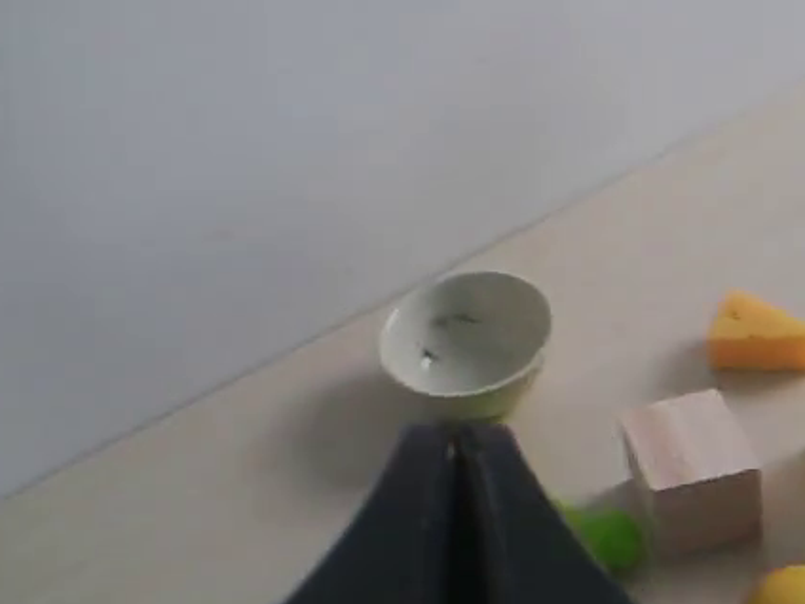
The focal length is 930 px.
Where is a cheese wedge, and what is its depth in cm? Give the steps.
Pixel: (752, 335)
Opposite edges: (763, 370), (766, 303)
Span in pixels = √((766 − 763)² + (370 − 303)²) = 67 px
Real span ≈ 4.6 cm
Distance = focal length × real span / span in pixels = 930 × 4.6 / 67 = 63.9 cm
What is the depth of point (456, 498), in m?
0.10
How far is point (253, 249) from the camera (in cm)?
69.8
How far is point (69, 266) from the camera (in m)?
0.64
